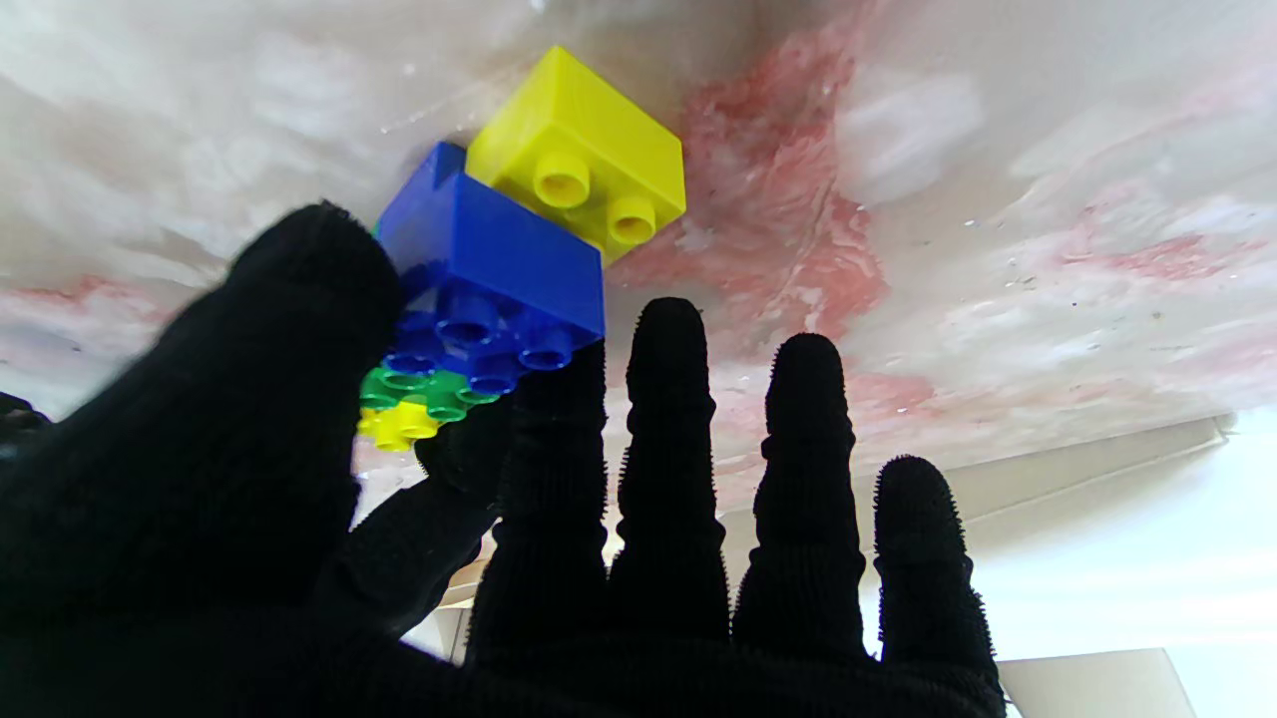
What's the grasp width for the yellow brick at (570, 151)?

3.8 cm or so.

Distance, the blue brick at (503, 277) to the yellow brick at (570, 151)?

About 2.5 cm, straight-line.

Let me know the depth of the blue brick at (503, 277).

The blue brick at (503, 277) sits about 9.2 cm away.

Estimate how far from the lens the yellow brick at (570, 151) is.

Maybe 9.5 cm.

